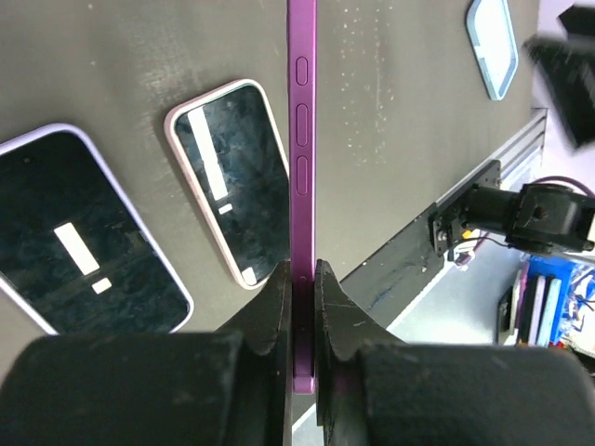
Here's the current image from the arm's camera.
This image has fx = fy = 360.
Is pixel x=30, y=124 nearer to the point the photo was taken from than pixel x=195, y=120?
yes
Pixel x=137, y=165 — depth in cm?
22.2 cm
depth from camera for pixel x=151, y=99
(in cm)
21.9 cm
